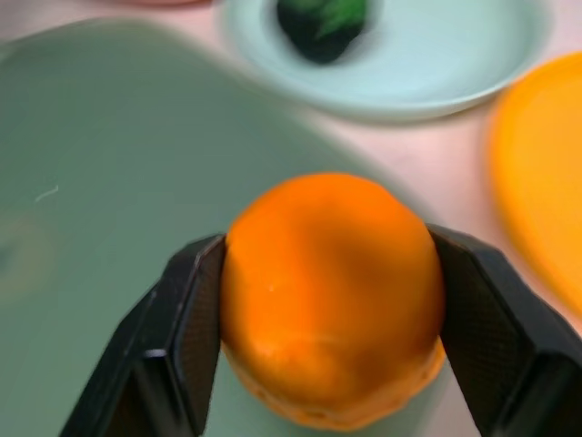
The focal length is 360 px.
Input: How far back from the lens is pixel (342,25)? (Unit: metres) Answer in JSON.
Output: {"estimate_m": 0.195}
Input: Can you tell how far the orange near (332,300) is from the camera? (Unit: metres) Answer in JSON.
Output: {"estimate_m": 0.076}
Input: Can you tell if pixel (368,191) is more than 0.2 m away from the camera? Answer in JSON.
Output: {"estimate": false}
Input: What's the z-distance of pixel (446,273) from the camera? (Unit: metres) Answer in JSON.
Output: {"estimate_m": 0.082}
Input: Based on this photo, what's the distance between pixel (368,191) and the orange near (332,300)? (Unit: metres) Answer in JSON.
Output: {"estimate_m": 0.032}
Input: Is it pixel (265,213) or pixel (296,94) that's farther from the camera? Answer in JSON.
Output: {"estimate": "pixel (296,94)"}
Input: Which sits in front relative to the camera, pixel (165,324) or pixel (285,201)? Answer in JSON.
Output: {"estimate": "pixel (165,324)"}
